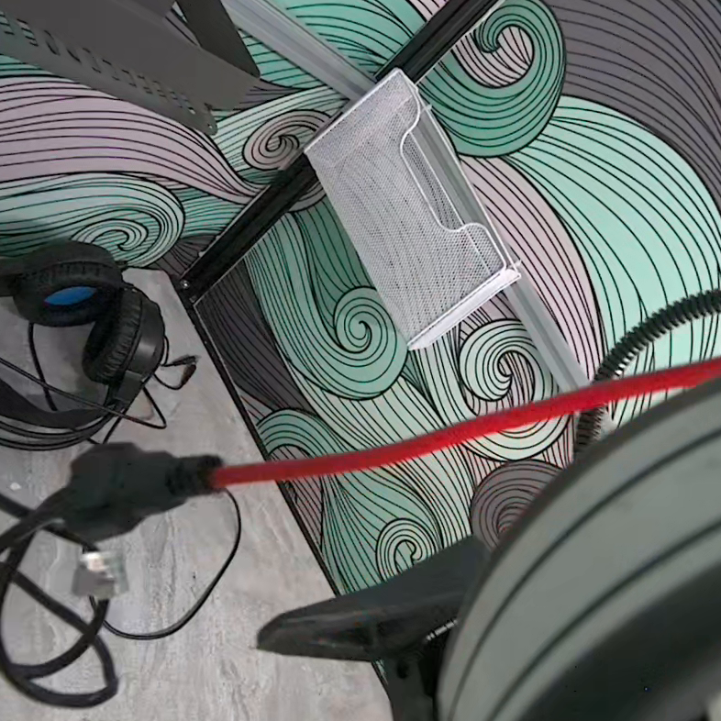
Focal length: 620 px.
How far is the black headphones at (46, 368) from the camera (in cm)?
58.8
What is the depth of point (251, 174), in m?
0.85
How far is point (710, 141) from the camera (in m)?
0.68
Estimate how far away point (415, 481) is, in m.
0.85
